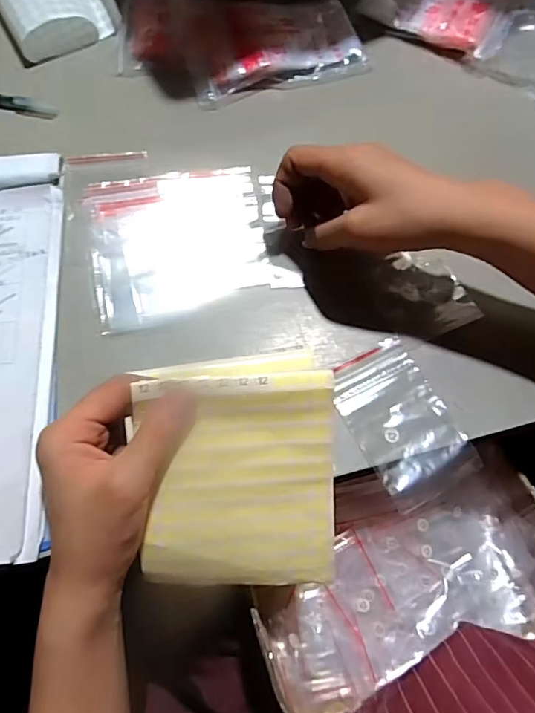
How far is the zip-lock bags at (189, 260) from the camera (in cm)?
40.7
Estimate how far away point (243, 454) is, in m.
0.315
